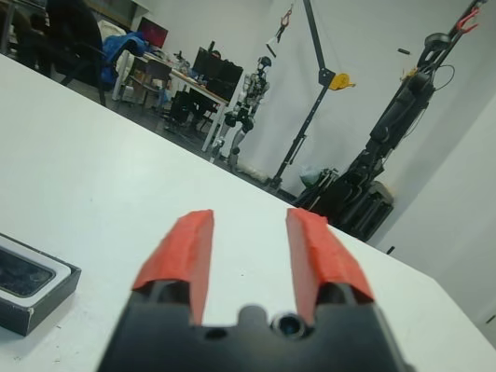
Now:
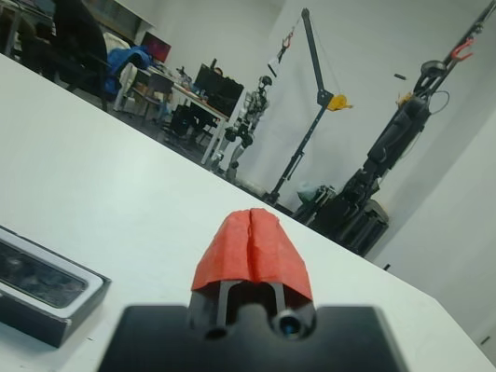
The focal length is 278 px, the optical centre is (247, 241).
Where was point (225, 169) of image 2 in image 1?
[226, 155]
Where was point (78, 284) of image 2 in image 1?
[45, 274]
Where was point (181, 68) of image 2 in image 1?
[178, 53]
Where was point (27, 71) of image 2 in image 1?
[13, 63]
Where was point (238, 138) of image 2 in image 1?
[238, 123]
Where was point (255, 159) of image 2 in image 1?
[257, 144]
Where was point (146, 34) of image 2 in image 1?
[143, 19]
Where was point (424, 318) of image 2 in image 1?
[421, 299]
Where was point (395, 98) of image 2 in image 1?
[399, 75]
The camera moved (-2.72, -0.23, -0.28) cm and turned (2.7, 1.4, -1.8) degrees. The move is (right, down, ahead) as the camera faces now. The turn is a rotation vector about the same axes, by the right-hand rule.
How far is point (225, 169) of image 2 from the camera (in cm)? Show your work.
Same point in image 1: (226, 155)
Lens distortion: small
With the camera's turn undone = (226, 155) rotated by (-2.7, -1.4, 1.8) degrees = (222, 168)
Disparity in x = 222 - 225 = -3 px, too small to triangulate
Estimated depth ≈ 303.8 cm
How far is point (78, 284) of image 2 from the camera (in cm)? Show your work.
Same point in image 1: (45, 274)
Lens distortion: small
With the camera's turn undone = (45, 274) rotated by (-2.7, -1.4, 1.8) degrees = (32, 281)
Disparity in x = 32 - 78 = -46 px
Pixels from centre = 32 - 247 = -215 px
Depth = (focal length × move right - pixels from centre × move ahead) / disparity = (278 × (-2.72) - (-215) × (-0.28)) / (-46) = (-756.16 - 60.2) / (-46) = -816.36 / (-46) = 17.7 cm
